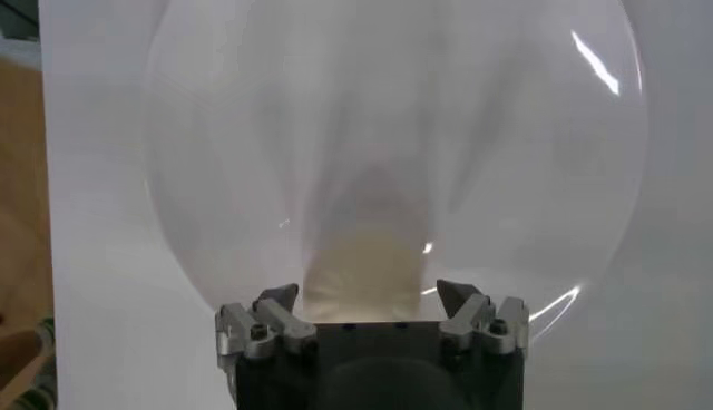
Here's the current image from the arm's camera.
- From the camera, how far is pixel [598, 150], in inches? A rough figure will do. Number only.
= 10
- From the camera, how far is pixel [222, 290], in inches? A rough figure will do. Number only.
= 10
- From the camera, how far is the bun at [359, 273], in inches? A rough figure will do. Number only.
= 10
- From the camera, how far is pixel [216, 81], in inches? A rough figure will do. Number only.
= 9
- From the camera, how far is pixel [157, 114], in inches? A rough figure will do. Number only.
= 9
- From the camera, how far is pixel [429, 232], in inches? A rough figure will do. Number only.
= 10
